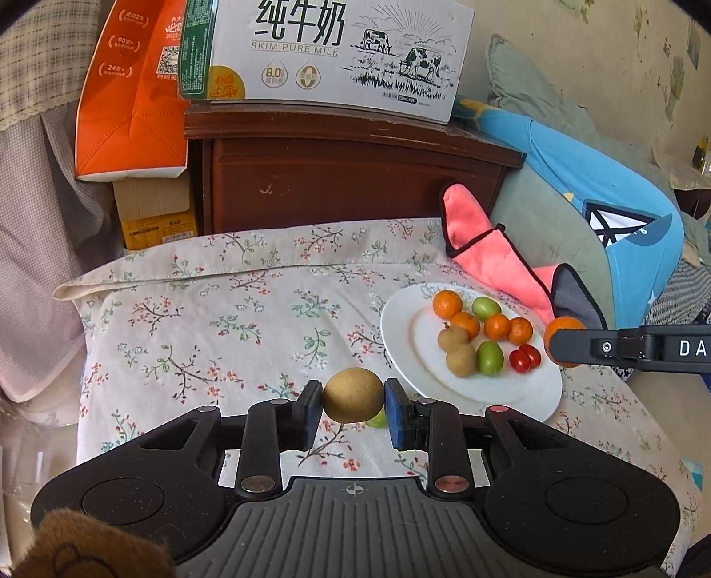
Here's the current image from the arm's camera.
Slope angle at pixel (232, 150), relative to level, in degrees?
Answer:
87
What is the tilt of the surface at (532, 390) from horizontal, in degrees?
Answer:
14
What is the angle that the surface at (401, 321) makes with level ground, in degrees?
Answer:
17
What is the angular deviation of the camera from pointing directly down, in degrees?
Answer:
54
